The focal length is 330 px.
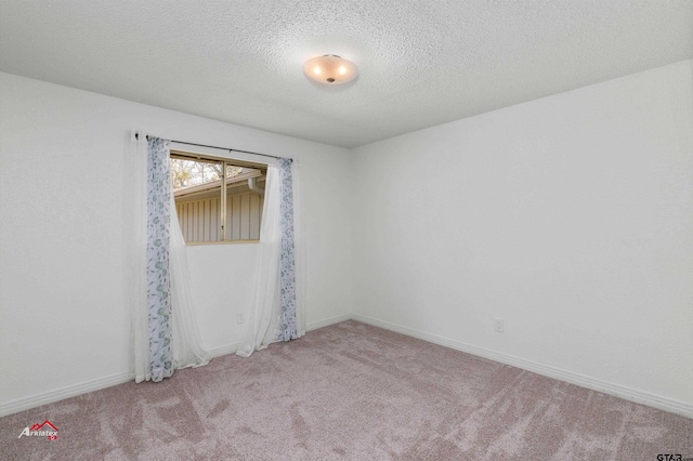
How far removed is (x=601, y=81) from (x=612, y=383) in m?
2.33

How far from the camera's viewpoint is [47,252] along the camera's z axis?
2475 millimetres

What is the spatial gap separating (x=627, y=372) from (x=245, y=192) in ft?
12.7

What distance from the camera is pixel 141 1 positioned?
1606 millimetres

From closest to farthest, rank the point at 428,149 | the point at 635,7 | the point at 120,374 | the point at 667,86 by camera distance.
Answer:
the point at 635,7, the point at 667,86, the point at 120,374, the point at 428,149

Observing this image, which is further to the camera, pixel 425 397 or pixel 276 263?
pixel 276 263

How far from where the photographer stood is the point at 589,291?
8.55 ft

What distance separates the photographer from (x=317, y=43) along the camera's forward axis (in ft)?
6.50

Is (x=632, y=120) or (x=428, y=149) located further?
(x=428, y=149)

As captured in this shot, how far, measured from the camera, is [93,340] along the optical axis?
2.65 metres

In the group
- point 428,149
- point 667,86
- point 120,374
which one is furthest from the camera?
point 428,149

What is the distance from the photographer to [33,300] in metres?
2.42

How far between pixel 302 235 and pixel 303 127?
1.26m

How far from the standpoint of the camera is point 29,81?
241cm

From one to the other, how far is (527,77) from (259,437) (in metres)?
3.13

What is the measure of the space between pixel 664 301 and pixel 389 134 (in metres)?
2.92

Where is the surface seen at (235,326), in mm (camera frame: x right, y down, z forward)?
(-1189, 1026, 3494)

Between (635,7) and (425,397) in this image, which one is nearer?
(635,7)

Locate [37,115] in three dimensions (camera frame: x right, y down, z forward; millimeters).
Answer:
(-2316, -864, 2443)

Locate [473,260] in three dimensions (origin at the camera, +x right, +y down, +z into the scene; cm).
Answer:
(130, 30, 333)

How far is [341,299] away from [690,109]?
12.4ft

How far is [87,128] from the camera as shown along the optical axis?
2639mm

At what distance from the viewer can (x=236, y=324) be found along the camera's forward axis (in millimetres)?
3502
